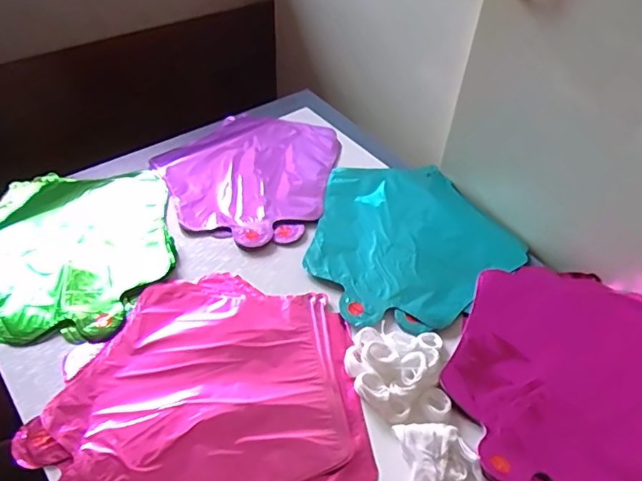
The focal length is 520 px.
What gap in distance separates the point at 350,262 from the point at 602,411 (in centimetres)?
26.8

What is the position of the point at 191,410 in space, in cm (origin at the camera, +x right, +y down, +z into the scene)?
(-11.0, 14.3, 42.9)

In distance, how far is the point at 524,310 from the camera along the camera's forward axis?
51.7 cm

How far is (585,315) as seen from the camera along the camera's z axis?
1.712ft

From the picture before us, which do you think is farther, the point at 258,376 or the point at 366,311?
the point at 366,311

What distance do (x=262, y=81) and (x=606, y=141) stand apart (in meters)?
0.677

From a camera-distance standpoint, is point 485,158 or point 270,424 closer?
point 270,424

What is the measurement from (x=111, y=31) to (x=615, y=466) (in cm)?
111.1

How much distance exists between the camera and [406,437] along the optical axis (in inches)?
16.20

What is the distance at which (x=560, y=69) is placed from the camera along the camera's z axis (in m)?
0.566

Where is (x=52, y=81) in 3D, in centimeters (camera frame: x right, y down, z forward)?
(-46.5, -27.4, 89.7)

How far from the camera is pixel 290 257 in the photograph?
0.561 meters

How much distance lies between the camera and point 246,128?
73.6cm

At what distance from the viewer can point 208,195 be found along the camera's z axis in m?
0.618

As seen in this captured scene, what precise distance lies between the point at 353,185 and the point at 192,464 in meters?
0.375

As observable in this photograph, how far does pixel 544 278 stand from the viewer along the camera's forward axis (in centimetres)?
56.1

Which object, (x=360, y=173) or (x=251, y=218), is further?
(x=360, y=173)

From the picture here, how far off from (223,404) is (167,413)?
0.047 m

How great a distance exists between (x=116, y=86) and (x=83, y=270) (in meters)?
0.452

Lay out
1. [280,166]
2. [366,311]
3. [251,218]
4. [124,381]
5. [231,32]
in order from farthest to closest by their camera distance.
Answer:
[231,32] → [280,166] → [251,218] → [366,311] → [124,381]

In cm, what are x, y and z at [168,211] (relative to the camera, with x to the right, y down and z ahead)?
(-17.5, -3.3, 58.9)

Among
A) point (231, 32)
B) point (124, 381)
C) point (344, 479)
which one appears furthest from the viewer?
point (231, 32)

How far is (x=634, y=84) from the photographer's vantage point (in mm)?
571
